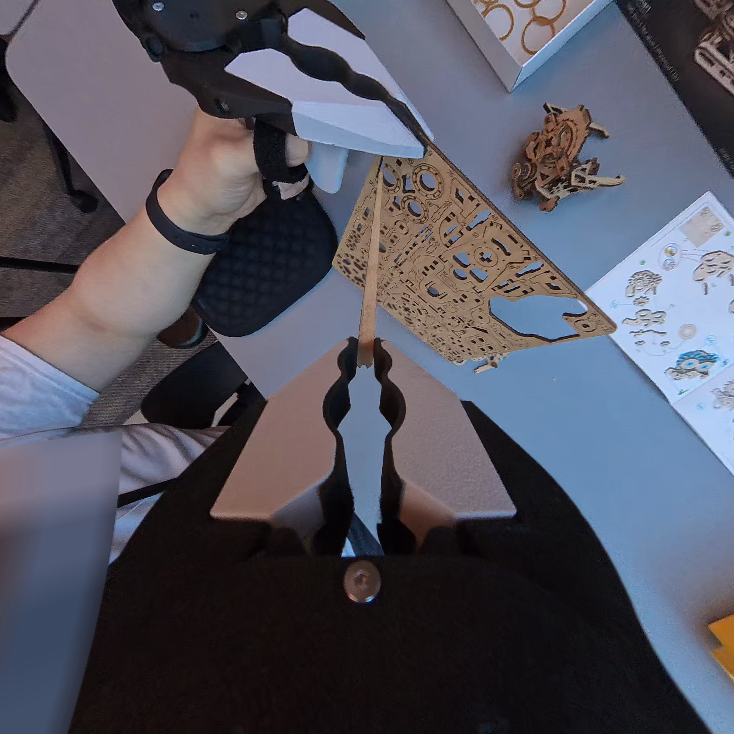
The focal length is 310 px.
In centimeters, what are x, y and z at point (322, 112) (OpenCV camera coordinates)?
(-2.1, -11.9, 14.5)

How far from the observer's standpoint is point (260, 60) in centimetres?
15.0

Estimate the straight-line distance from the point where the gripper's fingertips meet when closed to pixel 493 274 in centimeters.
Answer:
10.1

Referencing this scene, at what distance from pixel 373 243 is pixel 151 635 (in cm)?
17.1

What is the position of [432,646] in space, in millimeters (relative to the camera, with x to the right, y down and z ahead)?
(9, 39, 43)

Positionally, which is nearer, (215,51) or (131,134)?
(215,51)

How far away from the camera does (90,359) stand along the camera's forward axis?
0.350 m

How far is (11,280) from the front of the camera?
1.185 metres

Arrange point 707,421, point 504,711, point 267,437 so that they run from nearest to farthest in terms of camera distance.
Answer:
point 504,711
point 267,437
point 707,421

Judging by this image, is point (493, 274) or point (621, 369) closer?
point (493, 274)

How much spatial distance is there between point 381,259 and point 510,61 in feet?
0.670

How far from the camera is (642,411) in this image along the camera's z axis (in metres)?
0.332

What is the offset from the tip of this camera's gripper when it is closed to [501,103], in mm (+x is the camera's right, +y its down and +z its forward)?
(129, -236, 139)

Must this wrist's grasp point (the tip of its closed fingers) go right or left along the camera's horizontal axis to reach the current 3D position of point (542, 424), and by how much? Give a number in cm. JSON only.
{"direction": "right", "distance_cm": 20.0}

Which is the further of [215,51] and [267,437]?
[215,51]

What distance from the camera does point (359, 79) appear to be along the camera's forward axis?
0.152 metres

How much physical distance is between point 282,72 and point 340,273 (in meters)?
0.196

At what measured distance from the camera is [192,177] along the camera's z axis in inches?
8.32

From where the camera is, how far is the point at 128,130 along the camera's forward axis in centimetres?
33.7

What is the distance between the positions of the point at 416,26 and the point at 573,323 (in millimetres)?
318

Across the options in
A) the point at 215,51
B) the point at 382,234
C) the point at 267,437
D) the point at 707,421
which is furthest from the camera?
the point at 707,421

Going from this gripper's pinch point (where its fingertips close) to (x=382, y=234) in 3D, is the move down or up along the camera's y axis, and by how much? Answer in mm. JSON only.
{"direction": "up", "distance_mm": 84}

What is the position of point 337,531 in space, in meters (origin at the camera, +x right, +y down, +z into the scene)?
(-0.033, 0.186, 0.348)

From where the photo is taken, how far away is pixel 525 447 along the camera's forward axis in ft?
1.168

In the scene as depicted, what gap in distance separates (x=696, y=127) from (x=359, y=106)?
13.43 inches

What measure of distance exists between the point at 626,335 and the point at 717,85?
20.6 cm

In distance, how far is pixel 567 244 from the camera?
309 millimetres
